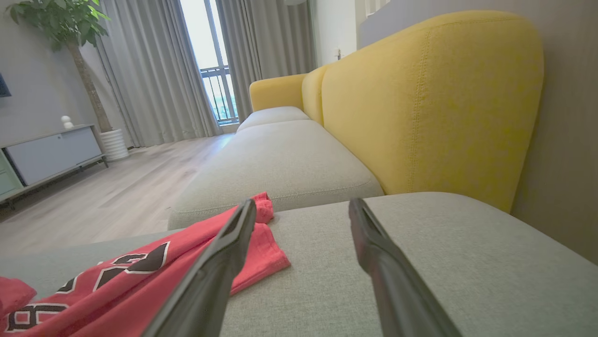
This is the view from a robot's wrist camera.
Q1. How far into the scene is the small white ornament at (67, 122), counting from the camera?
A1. 231.0 centimeters

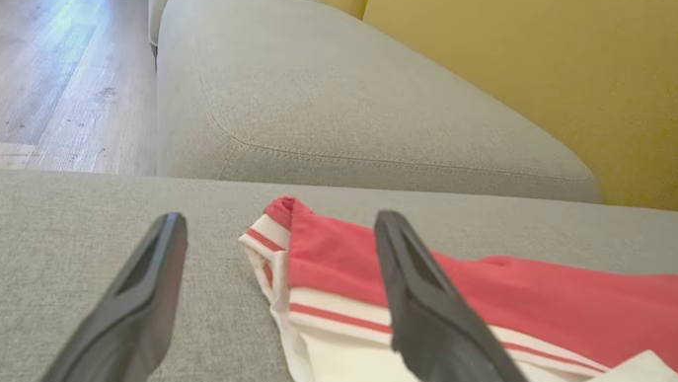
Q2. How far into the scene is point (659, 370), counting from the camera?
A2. 17.6 centimeters

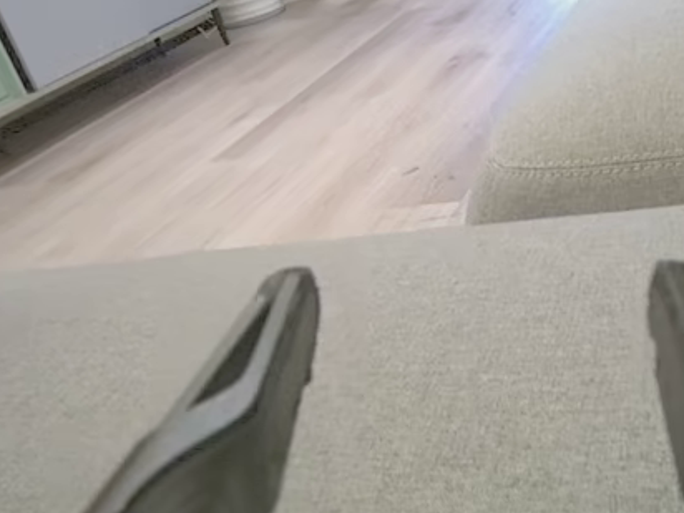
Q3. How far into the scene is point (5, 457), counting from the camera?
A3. 31.7 centimeters

